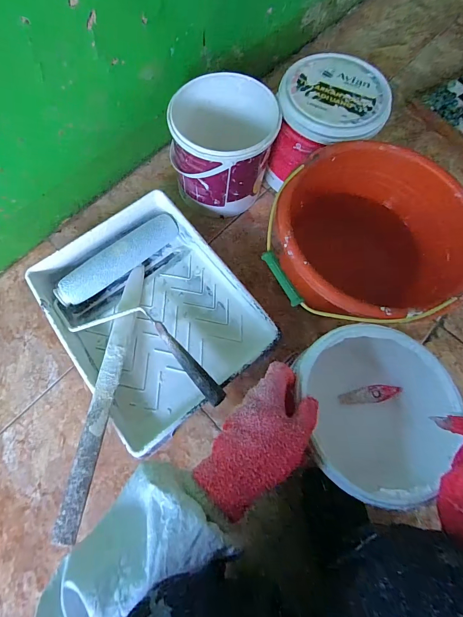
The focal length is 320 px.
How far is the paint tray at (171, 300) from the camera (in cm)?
55.3
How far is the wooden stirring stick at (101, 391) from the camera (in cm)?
48.0
